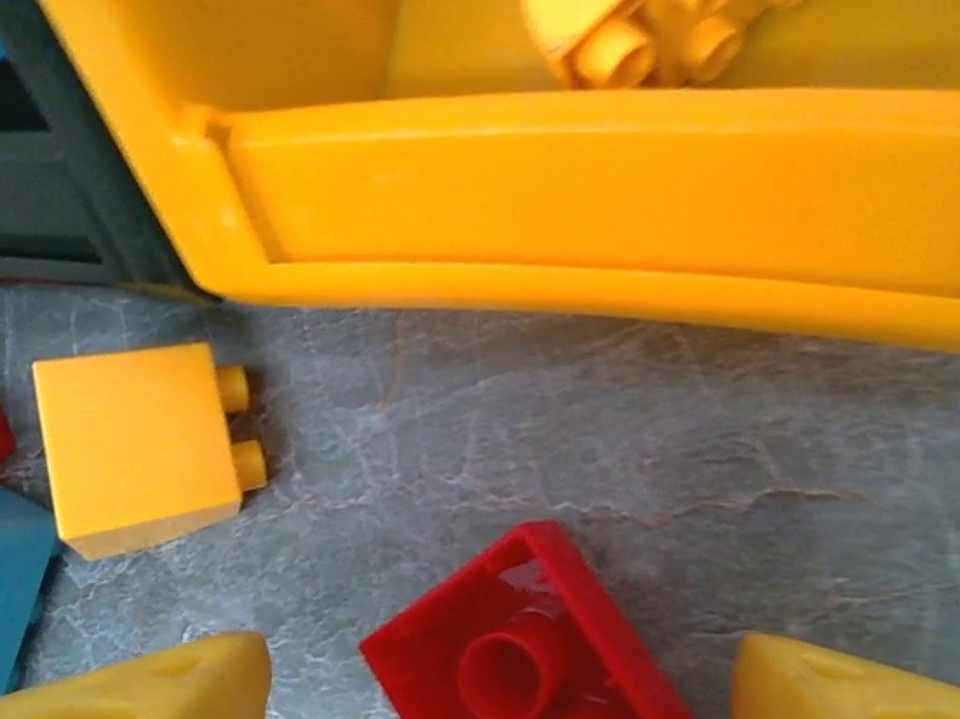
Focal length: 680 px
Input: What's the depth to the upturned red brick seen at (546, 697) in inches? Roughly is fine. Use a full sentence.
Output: In camera coordinates, the upturned red brick seen at (546, 697) has a depth of 4 inches.
